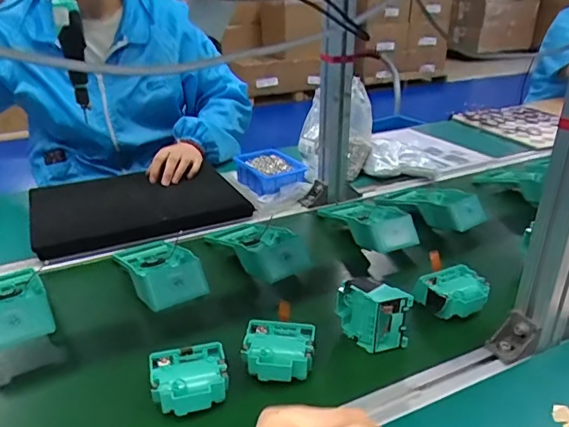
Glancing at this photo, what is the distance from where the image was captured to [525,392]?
0.505 meters

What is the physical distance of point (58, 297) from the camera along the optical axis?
642 mm

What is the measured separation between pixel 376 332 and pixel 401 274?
6.76 inches

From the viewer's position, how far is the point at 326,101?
0.846 metres

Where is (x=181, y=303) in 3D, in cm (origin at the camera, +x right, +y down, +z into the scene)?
(-12.7, 11.0, 60.9)

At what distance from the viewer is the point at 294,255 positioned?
26.42 inches

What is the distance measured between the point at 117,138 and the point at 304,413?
871 mm

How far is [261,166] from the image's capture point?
972 millimetres

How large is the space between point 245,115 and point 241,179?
25.0 centimetres

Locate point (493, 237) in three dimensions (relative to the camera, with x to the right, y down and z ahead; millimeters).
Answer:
(331, 38, 787)

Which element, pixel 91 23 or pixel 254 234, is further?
pixel 91 23

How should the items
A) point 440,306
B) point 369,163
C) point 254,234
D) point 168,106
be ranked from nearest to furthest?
point 440,306, point 254,234, point 369,163, point 168,106

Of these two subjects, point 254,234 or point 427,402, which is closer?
point 427,402

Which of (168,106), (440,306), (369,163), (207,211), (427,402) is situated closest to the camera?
(427,402)

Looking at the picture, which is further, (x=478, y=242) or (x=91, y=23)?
(x=91, y=23)

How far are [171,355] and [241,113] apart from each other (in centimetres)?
73.8

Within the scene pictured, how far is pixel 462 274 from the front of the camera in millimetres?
633

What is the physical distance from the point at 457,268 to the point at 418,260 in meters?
0.114

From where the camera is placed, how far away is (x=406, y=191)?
90.3 cm

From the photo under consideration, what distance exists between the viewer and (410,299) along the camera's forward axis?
54.0 centimetres

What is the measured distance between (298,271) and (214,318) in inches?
5.17

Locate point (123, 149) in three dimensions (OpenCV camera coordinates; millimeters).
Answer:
(-340, -135, 1044)

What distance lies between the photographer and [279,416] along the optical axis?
269 mm
